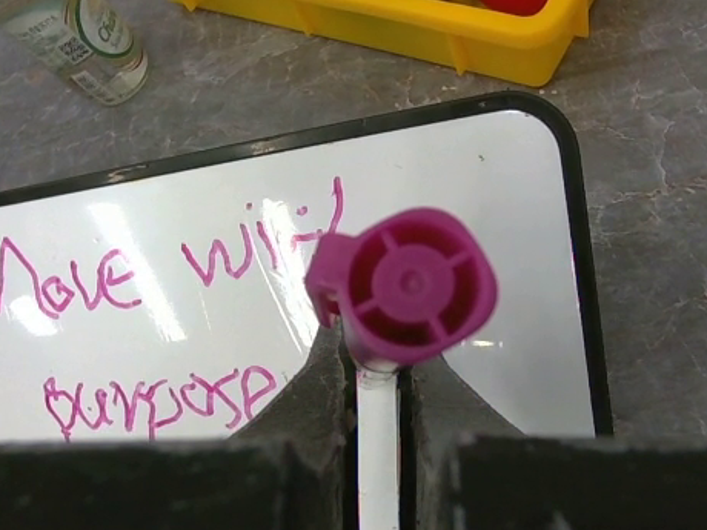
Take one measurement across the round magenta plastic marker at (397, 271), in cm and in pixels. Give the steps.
Real size ≈ 1.5 cm
Edges: (382, 221), (423, 358)
Size in pixels = √((423 - 382)² + (358 - 221)²) = 143 px
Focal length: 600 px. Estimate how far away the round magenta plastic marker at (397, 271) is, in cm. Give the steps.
Distance from the camera = focal length · real size / size in pixels = 600 · 1.5 / 143 = 6.3 cm
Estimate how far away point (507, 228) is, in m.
0.183
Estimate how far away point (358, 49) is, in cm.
41.2
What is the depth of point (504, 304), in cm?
18.8
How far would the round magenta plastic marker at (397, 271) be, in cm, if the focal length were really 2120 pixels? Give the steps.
Distance from the camera = focal length · real size / size in pixels = 2120 · 1.5 / 143 = 22.2 cm
